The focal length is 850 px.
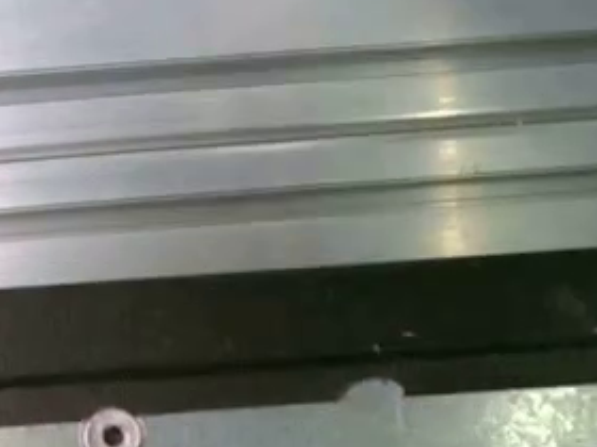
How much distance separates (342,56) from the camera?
26.7 cm

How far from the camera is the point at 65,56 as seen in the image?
9.91 inches

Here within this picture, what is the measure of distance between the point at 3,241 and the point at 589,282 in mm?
203

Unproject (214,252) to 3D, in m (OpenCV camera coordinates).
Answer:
(-0.026, 0.009, 0.259)

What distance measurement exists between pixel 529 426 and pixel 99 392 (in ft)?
0.12

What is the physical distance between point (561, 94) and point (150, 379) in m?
0.23

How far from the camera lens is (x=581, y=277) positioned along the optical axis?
0.08m

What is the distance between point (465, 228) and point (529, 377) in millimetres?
200

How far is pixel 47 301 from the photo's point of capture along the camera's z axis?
0.07 meters

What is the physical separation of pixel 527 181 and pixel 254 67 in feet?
0.30

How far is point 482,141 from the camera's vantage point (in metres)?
0.28

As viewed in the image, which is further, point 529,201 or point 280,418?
point 529,201

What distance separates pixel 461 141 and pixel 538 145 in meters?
0.02

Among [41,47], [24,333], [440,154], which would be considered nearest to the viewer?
[24,333]

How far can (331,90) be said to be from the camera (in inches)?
10.51

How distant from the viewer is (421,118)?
0.27 meters

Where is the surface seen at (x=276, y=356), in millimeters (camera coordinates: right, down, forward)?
(-2, 11, 73)

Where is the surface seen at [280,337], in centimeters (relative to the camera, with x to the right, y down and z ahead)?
(-0.2, 1.0, 7.3)

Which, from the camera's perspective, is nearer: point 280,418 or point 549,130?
point 280,418

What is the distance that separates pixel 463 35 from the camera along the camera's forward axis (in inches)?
10.74

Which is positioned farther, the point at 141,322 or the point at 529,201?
the point at 529,201

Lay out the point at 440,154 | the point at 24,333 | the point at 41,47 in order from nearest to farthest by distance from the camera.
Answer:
the point at 24,333 → the point at 41,47 → the point at 440,154

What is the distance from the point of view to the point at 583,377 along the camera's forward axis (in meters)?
0.08
